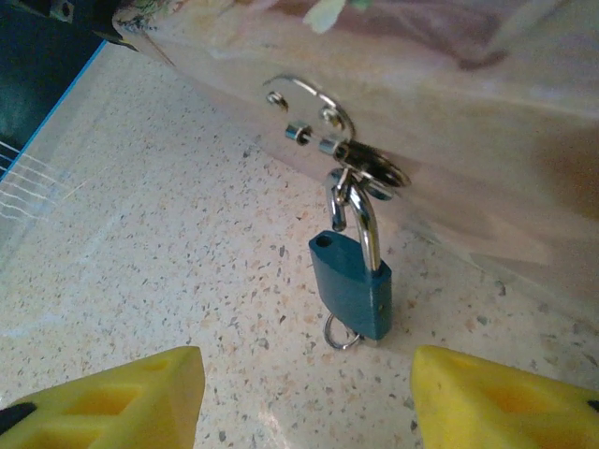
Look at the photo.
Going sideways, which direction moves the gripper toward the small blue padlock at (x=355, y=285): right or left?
right

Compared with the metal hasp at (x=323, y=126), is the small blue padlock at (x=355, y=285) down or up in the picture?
down

